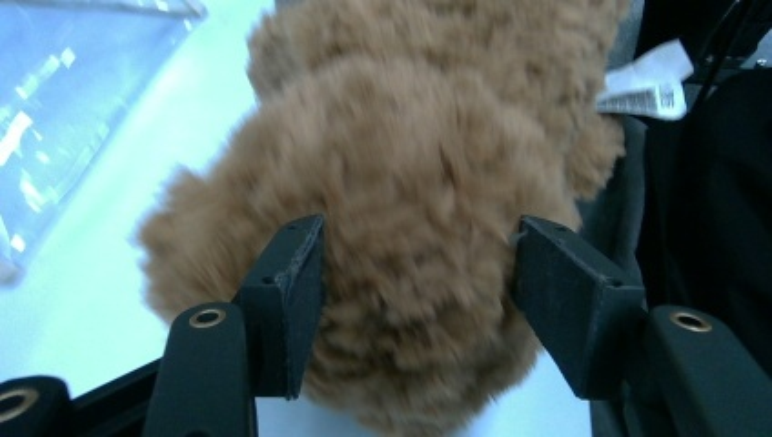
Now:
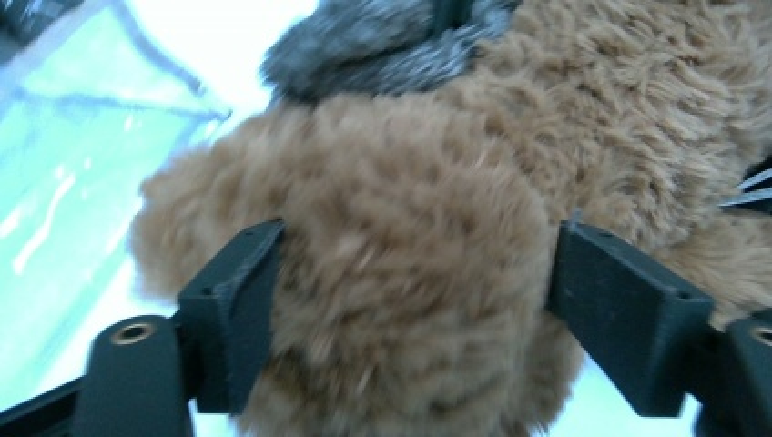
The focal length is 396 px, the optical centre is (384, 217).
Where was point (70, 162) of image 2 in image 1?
[61, 52]
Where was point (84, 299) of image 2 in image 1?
[95, 148]
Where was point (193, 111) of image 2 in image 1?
[171, 11]
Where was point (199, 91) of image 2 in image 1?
out of view
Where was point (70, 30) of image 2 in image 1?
out of view
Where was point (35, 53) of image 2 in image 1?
out of view
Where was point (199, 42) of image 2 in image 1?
out of view
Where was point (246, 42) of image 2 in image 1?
out of view
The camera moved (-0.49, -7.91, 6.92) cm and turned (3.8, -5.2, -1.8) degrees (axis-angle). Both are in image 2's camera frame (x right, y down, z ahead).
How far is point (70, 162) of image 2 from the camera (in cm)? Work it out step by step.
Match in image 1: (61, 52)
Lens distortion: small
Without the rotation = (61, 52) rotated by (-3.8, 5.2, 1.8) degrees = (128, 83)
Parallax in y = 83 − 162 = -79 px
Pixels from centre = 83 − 217 = -134 px
Depth = (focal length × move down − pixels from centre × move ahead) ÷ parallax = (396 × (-7.91) − (-134) × 6.92) ÷ (-79) = (-3132.36 − (-927.28)) ÷ (-79) = -2205.08 ÷ (-79) = 27.9 cm
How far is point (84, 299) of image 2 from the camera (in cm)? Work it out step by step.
Match in image 1: (95, 148)
Lens distortion: small
Without the rotation = (95, 148) rotated by (-3.8, 5.2, 1.8) degrees = (151, 170)
Parallax in y = 170 − 299 = -129 px
Pixels from centre = 170 − 217 = -47 px
Depth = (focal length × move down − pixels from centre × move ahead) ÷ parallax = (396 × (-7.91) − (-47) × 6.92) ÷ (-129) = (-3132.36 − (-325.24)) ÷ (-129) = -2807.12 ÷ (-129) = 21.8 cm
